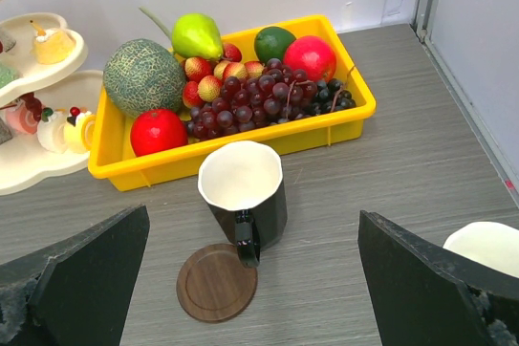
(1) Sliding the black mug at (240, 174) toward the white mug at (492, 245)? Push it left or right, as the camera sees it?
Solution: right
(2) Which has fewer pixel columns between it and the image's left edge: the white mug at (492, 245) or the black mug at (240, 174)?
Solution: the black mug
